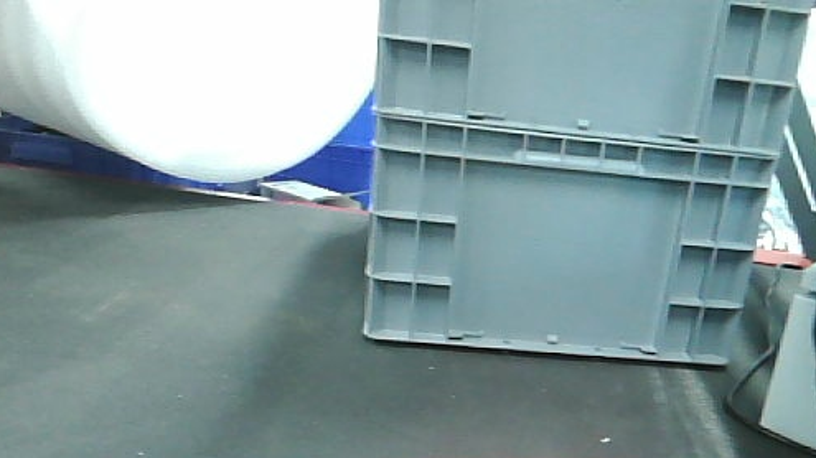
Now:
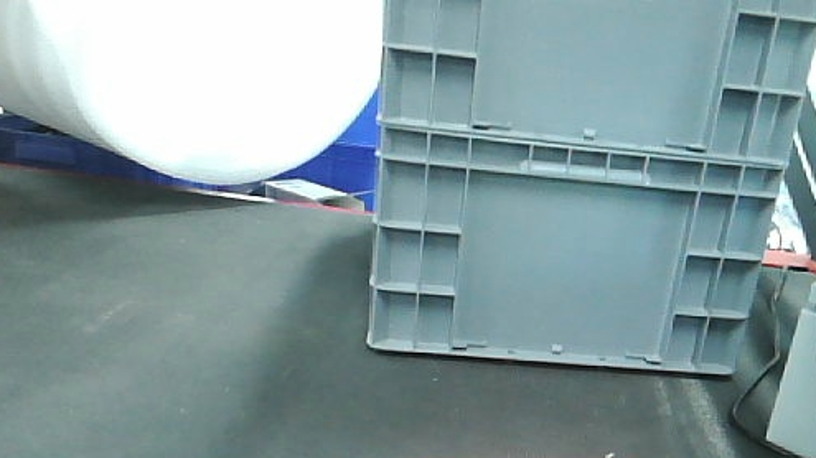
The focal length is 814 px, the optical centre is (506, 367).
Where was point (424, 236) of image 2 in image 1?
[420, 225]
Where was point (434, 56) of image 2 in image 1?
[429, 47]
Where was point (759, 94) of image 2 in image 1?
[750, 85]
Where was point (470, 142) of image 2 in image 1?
[465, 132]
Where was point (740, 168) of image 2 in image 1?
[733, 158]
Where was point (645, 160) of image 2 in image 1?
[639, 150]
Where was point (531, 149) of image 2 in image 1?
[526, 138]
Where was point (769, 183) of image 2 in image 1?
[761, 173]
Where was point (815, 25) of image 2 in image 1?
[804, 16]
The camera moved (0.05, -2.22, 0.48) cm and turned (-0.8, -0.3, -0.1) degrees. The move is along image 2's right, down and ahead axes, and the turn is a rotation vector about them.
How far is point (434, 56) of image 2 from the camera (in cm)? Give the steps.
In image 1: (429, 47)
Lens distortion: small
Without the rotation = (429, 47) rotated by (0.8, 0.3, 0.1) degrees = (433, 34)
Parallax in y = 34 − 56 = -22 px
Pixels from centre = 34 − 367 = -333 px
Depth = (focal length × move down − pixels from centre × move ahead) / parallax = (814 × (-2.22) − (-333) × 0.48) / (-22) = (-1807.08 − (-159.84)) / (-22) = -1647.24 / (-22) = 74.9 cm
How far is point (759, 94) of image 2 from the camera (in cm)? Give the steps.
In image 1: (750, 85)
Lens distortion: small
Without the rotation = (750, 85) rotated by (0.8, 0.3, 0.1) degrees = (756, 72)
Parallax in y = 72 − 94 = -22 px
Pixels from centre = 72 − 367 = -295 px
Depth = (focal length × move down − pixels from centre × move ahead) / parallax = (814 × (-2.22) − (-295) × 0.48) / (-22) = (-1807.08 − (-141.6)) / (-22) = -1665.48 / (-22) = 75.7 cm
